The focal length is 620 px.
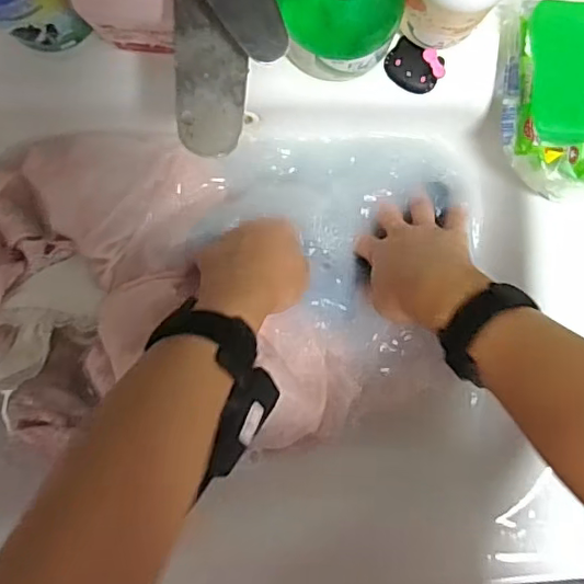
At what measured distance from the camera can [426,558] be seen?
46.7 cm

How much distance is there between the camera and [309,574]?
466 mm

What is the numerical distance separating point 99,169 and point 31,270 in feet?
0.291

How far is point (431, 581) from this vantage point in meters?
0.460

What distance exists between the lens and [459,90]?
505 millimetres

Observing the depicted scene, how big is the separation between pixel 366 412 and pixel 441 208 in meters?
0.176

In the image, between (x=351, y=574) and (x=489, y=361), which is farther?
(x=351, y=574)

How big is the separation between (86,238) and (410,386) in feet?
0.915

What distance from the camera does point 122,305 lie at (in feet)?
1.613

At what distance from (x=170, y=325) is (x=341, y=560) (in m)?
0.220

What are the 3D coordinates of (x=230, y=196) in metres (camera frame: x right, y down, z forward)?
(-0.047, -0.079, 0.508)

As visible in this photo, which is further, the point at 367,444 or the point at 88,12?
the point at 367,444

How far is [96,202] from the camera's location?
50.0 cm

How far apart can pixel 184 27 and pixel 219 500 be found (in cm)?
32.0

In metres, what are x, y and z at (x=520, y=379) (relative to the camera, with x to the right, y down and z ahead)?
(0.124, 0.046, 0.328)

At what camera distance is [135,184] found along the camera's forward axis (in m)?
0.503

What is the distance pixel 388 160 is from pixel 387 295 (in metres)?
0.127

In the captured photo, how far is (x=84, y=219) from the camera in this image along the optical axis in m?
0.499

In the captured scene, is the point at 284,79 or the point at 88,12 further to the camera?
the point at 284,79

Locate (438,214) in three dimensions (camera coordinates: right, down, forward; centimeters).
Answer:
(12.3, -6.5, 49.8)

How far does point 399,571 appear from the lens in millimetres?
466
